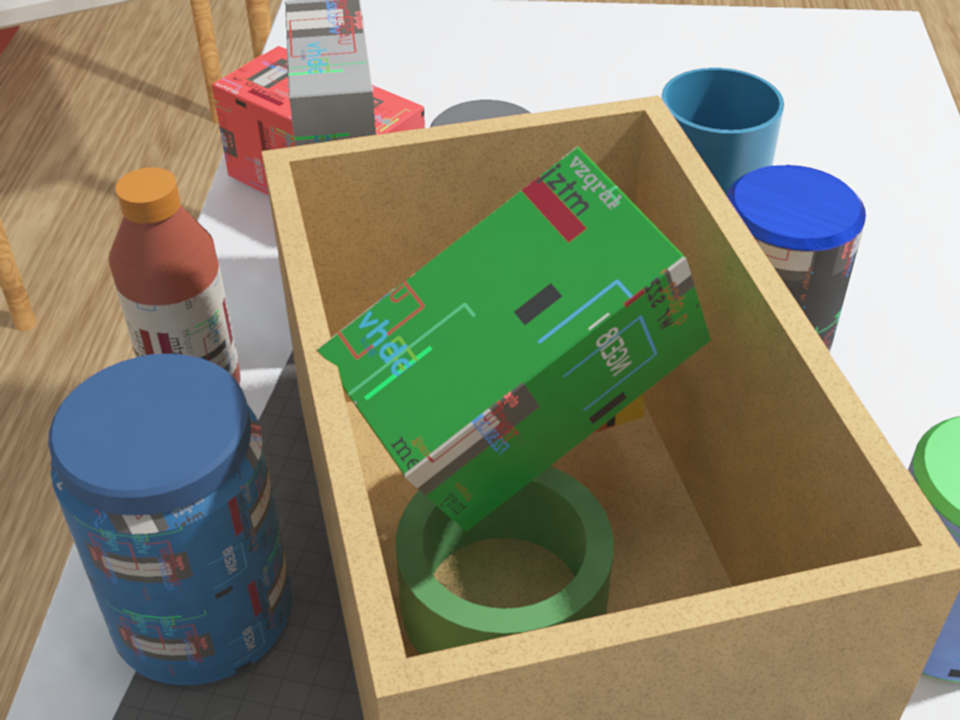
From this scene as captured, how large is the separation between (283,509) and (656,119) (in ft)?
0.908

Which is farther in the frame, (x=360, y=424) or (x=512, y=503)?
(x=360, y=424)

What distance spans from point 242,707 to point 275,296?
290 mm

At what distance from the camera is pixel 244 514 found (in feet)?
1.658

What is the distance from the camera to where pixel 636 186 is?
635 millimetres

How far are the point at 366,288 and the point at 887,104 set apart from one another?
491 millimetres

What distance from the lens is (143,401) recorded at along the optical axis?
1.654 feet

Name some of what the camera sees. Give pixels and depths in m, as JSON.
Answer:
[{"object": "jar", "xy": [173, 516], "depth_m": 0.482}, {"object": "box", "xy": [520, 339], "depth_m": 0.454}]

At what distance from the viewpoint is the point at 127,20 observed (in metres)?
2.256

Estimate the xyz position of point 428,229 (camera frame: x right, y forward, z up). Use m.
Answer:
(-0.026, 0.621, 0.067)

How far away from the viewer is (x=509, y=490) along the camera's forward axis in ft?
1.662

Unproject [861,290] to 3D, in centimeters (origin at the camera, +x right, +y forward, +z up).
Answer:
(24.1, 76.7, 4.4)

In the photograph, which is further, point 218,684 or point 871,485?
point 218,684

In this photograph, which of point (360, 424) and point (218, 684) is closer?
point (218, 684)

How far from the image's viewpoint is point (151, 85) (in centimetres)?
209.2

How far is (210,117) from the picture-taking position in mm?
2019

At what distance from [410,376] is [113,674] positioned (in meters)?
0.231

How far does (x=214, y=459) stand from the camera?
48.1 cm
